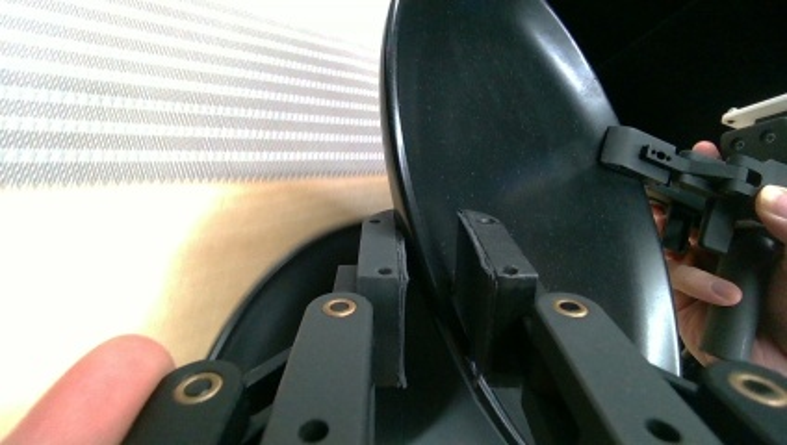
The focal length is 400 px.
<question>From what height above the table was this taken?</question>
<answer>16.3 cm</answer>
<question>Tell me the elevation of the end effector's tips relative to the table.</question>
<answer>9.3 cm</answer>
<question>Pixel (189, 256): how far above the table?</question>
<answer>0.0 cm</answer>
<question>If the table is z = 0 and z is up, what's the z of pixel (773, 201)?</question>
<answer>16.2 cm</answer>
